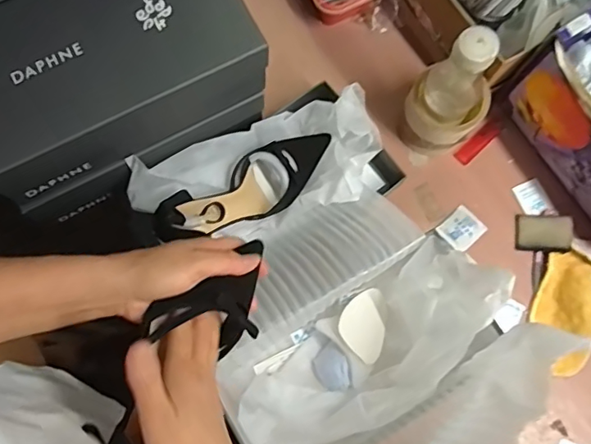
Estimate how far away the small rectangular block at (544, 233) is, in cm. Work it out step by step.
Edges: (515, 233), (574, 234)
Physical span ≈ 7.3 cm
Apparent span = √((574 − 515)² + (234 − 233)²) = 59 px
Focal length ≈ 520 px
Depth = focal length × physical span / apparent span = 520 × 7.3 / 59 = 64.3 cm
